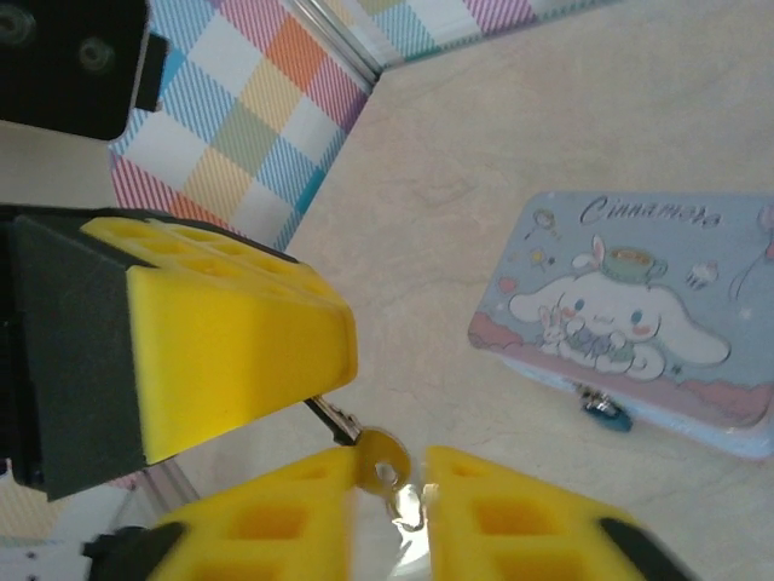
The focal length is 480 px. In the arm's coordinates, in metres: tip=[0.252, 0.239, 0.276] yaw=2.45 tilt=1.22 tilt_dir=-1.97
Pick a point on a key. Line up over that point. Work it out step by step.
Key: pixel (377, 456)
Going straight down, the gripper lands at: (388, 471)
Gap right in the picture ~ -0.001 m
Gap up in the picture ~ 0.003 m
Picture right, in the arm's axes = (cos(yaw), sin(yaw)) = (cos(2.45), sin(2.45)) = (-0.770, 0.638)
Picture up, in the arm's axes = (-sin(yaw), cos(yaw)) = (-0.638, -0.770)
Move = gap right * picture right + gap up * picture up = -0.001 * (-0.770, 0.638) + 0.003 * (-0.638, -0.770) = (-0.001, -0.003) m
Target = tip + move = (0.252, 0.239) + (-0.001, -0.003) = (0.251, 0.236) m
Distance to move = sqrt((-0.001)**2 + (-0.003)**2) = 0.003 m
Already lined up (within 0.02 m)? 0.003 < 0.02, so yes
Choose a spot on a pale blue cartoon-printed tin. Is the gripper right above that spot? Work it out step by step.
Pale blue cartoon-printed tin: pixel (630, 314)
Going straight down, the gripper lands at: (388, 471)
Gap right in the picture ~ 0.030 m
Gap up in the picture ~ 0.127 m
Picture right, in the arm's axes = (cos(yaw), sin(yaw)) = (cos(2.45), sin(2.45)) = (-0.770, 0.638)
Picture up, in the arm's axes = (-sin(yaw), cos(yaw)) = (-0.638, -0.770)
Move = gap right * picture right + gap up * picture up = 0.030 * (-0.770, 0.638) + 0.127 * (-0.638, -0.770) = (-0.104, -0.079) m
Target = tip + move = (0.252, 0.239) + (-0.104, -0.079) = (0.148, 0.160) m
Distance to move = sqrt((-0.104)**2 + (-0.079)**2) = 0.131 m
Lined up (within 0.02 m)? 0.131 >= 0.02, so no
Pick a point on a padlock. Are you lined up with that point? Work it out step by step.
Padlock: pixel (601, 408)
Going straight down, the gripper lands at: (388, 471)
Gap right in the picture ~ -0.011 m, ignoring height (the point only appears right of the landing spot because of the viewpoint)
Gap up in the picture ~ 0.095 m
Picture right, in the arm's axes = (cos(yaw), sin(yaw)) = (cos(2.45), sin(2.45)) = (-0.770, 0.638)
Picture up, in the arm's axes = (-sin(yaw), cos(yaw)) = (-0.638, -0.770)
Move = gap right * picture right + gap up * picture up = -0.011 * (-0.770, 0.638) + 0.095 * (-0.638, -0.770) = (-0.052, -0.080) m
Target = tip + move = (0.252, 0.239) + (-0.052, -0.080) = (0.200, 0.159) m
Distance to move = sqrt((-0.052)**2 + (-0.080)**2) = 0.095 m
Lined up (within 0.02 m)? 0.095 >= 0.02, so no
